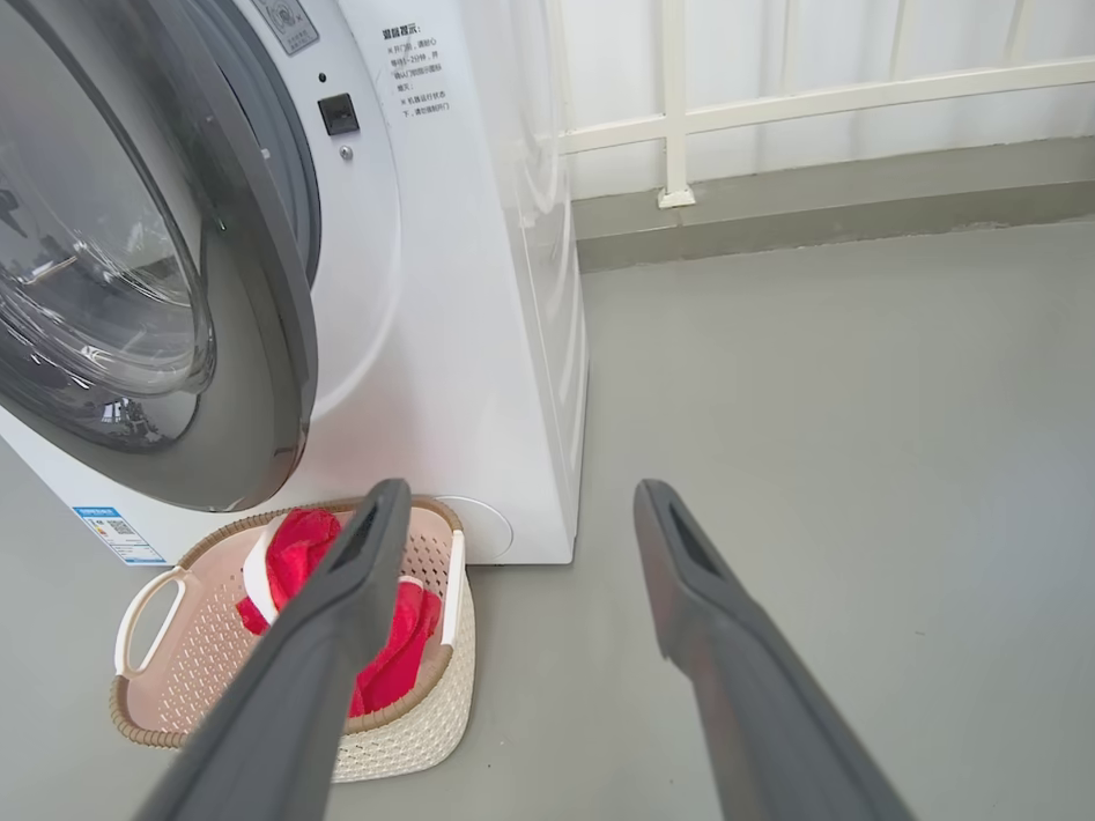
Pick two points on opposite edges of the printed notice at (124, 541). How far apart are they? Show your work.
Physical size ~ 10.7 cm
Opposite edges: (90, 507), (148, 565)
Size in pixels = sqrt((148 - 90)**2 + (565 - 507)**2) = 82 px
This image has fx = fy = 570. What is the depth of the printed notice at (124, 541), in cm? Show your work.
Distance = focal length * physical size / size in pixels = 570 * 10.7 / 82 = 74.4 cm
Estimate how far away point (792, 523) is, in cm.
63.4
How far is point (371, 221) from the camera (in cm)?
41.3
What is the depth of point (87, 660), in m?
0.696
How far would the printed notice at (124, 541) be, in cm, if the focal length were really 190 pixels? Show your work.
Distance = focal length * physical size / size in pixels = 190 * 10.7 / 82 = 24.8 cm
